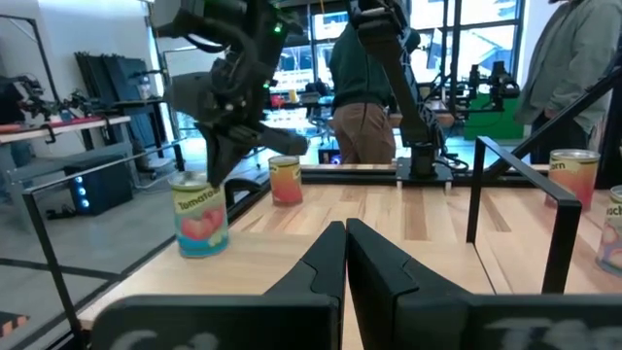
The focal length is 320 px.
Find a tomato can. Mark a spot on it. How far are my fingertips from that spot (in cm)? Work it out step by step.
Where the fingertips would meet: pixel (343, 233), depth ≈ 11.0 cm
Tomato can: pixel (202, 216), depth ≈ 38.9 cm
Ahead = object depth - fingertip depth = 38.9 - 11.0 = 27.9 cm
Right of the fingertips ≈ -14.8 cm
Down from the fingertips ≈ 2.8 cm
Distance = √(ahead² + right² + down²) = √(27.9² + (-14.8)² + 2.8²) = 31.7 cm
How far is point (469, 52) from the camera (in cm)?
378.4
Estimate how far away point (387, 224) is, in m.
0.559
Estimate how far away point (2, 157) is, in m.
2.533
